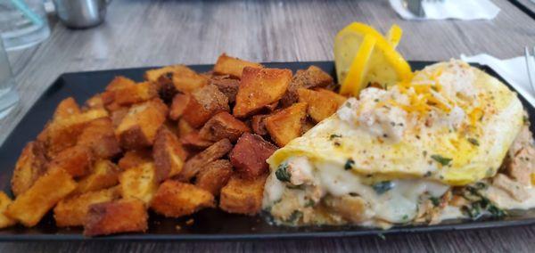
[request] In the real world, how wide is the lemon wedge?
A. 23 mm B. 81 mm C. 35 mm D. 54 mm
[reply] D.
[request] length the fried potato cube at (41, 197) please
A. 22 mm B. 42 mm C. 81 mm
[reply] B.
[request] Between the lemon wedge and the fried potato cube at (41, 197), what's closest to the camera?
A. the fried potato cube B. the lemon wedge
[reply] A.
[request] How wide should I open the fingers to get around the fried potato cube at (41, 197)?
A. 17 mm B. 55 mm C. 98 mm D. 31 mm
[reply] A.
